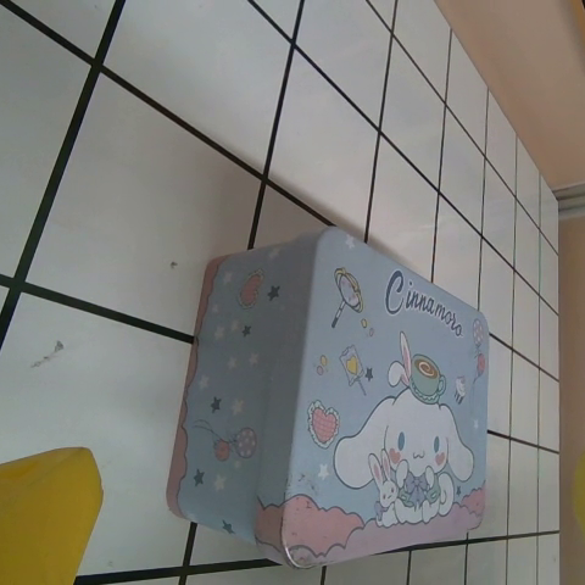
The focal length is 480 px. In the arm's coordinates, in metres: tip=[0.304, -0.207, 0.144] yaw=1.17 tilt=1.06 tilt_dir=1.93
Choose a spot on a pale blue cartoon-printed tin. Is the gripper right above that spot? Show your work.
Pale blue cartoon-printed tin: pixel (368, 402)
Going straight down, the gripper lands at: (44, 428)
Gap right in the image ≈ 0.097 m
Gap up in the image ≈ 0.009 m
Image right, in the arm's axes = (cos(yaw), sin(yaw)) = (cos(1.17), sin(1.17)) = (0.390, 0.921)
Image up, in the arm's axes = (-sin(yaw), cos(yaw)) = (-0.921, 0.390)
Move = gap right × image right + gap up × image up = 0.097 × (0.390, 0.921) + 0.009 × (-0.921, 0.390) = (0.030, 0.093) m
Goal = tip + move = (0.304, -0.207) + (0.030, 0.093) = (0.334, -0.114) m
Length of the move = √(0.030² + 0.093²) = 0.098 m
Lined up (within 0.02 m)? 0.098 ≥ 0.02, so no
